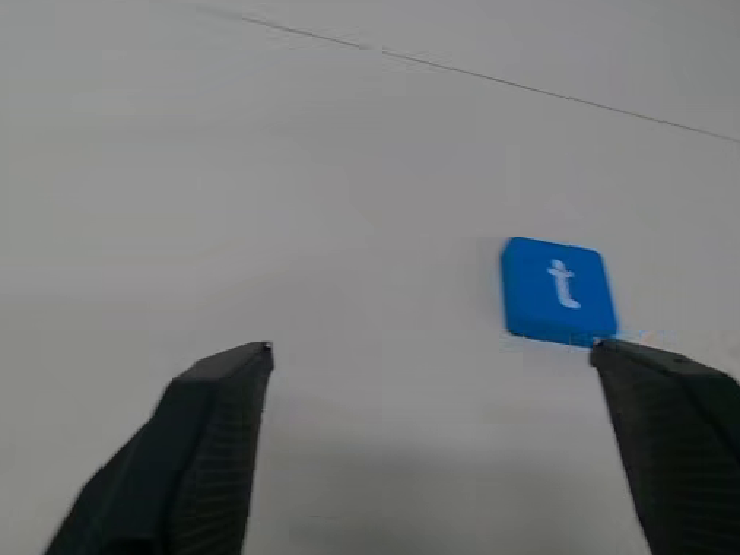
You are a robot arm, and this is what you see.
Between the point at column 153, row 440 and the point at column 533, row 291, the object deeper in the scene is the point at column 533, row 291.
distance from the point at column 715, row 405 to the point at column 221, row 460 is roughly 6.3 cm
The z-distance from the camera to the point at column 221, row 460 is 7.2 cm.
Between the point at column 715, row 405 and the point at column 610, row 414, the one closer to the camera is the point at column 715, row 405.
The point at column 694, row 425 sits 7.1 cm from the camera.
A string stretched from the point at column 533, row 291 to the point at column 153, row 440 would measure 14.3 cm.
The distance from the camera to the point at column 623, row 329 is 20.3 cm.
